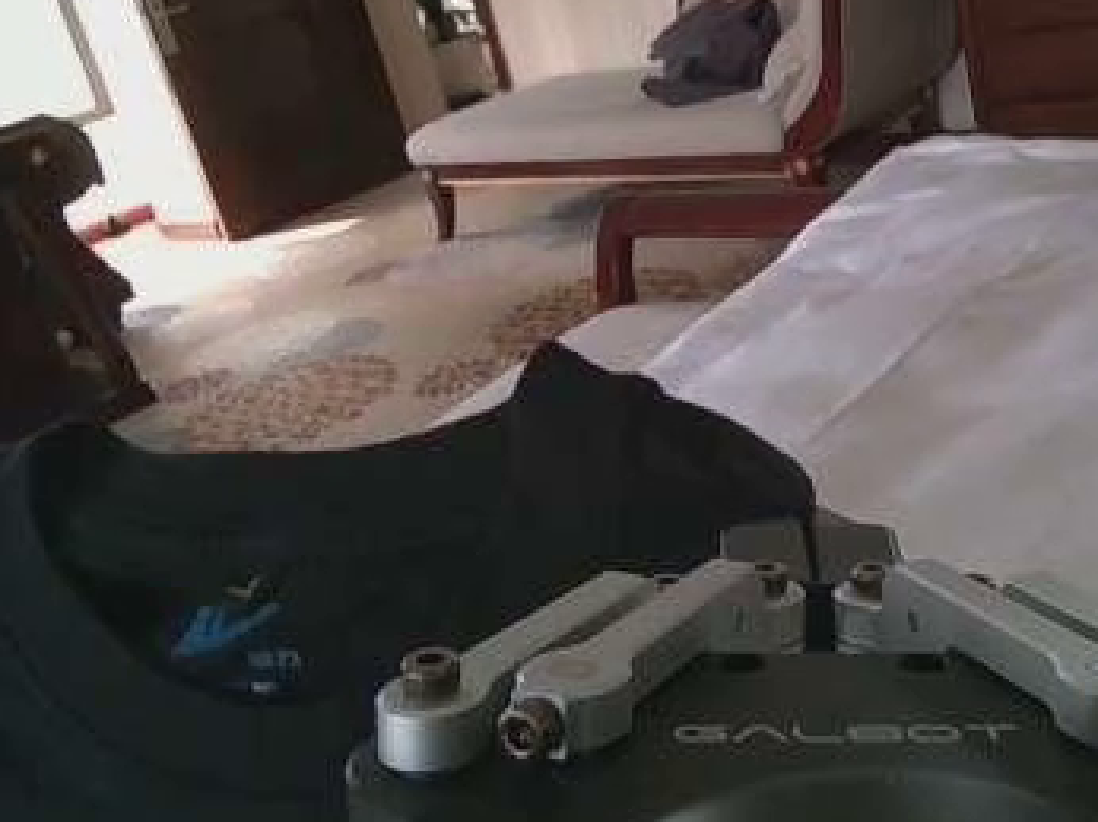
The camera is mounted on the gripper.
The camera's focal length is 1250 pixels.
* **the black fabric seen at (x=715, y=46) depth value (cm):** 352
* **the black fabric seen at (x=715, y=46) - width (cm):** 38
